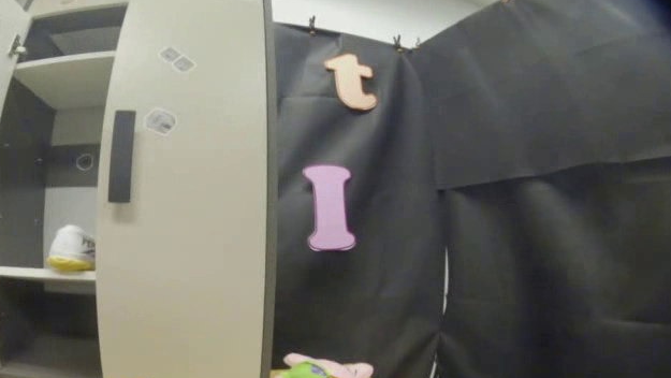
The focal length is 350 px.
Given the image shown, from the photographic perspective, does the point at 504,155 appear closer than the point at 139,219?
No

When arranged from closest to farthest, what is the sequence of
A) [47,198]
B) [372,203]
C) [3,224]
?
[3,224] → [47,198] → [372,203]

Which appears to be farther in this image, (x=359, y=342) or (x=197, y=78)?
(x=359, y=342)

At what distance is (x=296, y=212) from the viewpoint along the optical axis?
1.079m

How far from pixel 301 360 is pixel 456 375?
2.351 ft

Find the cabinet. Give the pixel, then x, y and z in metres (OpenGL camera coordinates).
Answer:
(136, 179), at (-0.281, 0.024, -0.437)

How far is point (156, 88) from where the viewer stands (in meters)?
0.477

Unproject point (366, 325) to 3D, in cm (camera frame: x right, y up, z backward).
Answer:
(13.2, -52.4, -111.4)

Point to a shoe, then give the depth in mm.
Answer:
[71,249], 407 mm

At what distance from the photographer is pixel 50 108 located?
636mm

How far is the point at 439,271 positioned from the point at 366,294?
0.315 m

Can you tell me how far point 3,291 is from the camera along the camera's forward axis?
37.4 centimetres

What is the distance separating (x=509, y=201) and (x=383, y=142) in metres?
0.507

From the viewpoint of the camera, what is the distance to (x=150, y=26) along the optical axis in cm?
49.8

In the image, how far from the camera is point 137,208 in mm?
429

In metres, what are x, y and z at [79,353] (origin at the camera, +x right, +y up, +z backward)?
(-0.465, -0.345, -0.439)

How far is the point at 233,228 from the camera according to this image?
496 millimetres

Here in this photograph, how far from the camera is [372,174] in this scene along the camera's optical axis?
1218mm

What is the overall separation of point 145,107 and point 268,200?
0.846 feet
